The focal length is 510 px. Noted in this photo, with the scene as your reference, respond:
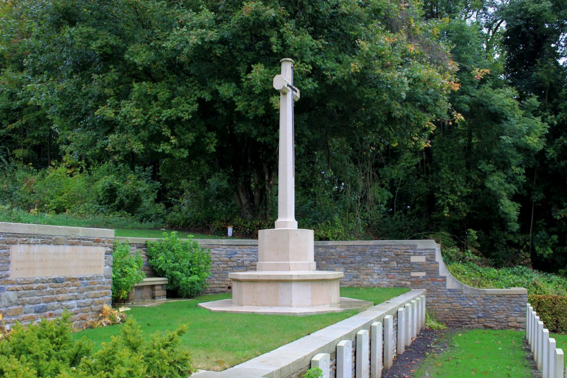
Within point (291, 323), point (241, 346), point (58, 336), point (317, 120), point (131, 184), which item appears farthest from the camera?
point (131, 184)

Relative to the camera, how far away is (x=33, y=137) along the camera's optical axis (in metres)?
29.7

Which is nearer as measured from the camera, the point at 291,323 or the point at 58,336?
the point at 58,336

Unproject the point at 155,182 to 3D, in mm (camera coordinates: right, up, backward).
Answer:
(-5744, 306, -22781)

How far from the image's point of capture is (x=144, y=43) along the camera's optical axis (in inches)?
577

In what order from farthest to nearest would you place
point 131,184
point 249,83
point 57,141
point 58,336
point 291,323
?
point 57,141
point 131,184
point 249,83
point 291,323
point 58,336

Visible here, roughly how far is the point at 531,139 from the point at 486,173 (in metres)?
2.16

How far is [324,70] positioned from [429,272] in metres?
6.12

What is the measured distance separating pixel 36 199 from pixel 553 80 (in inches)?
843

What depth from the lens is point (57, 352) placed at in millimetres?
3492

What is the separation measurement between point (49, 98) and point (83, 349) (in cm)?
1422

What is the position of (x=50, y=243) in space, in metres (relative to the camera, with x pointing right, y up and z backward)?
(-3.07, -0.72, -6.68)

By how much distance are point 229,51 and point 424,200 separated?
1190cm

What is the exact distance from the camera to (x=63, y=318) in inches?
156

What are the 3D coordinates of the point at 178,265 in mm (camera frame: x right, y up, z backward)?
(-2302, -1676, -11102)

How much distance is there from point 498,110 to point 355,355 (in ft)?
48.0

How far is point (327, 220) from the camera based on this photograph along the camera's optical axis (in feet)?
55.8

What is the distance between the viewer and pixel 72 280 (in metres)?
7.06

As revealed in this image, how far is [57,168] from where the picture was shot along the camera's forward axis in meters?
27.3

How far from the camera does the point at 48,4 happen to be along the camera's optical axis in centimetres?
1514

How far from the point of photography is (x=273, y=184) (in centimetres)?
1719

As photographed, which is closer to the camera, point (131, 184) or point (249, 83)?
point (249, 83)

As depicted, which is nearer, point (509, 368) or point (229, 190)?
point (509, 368)
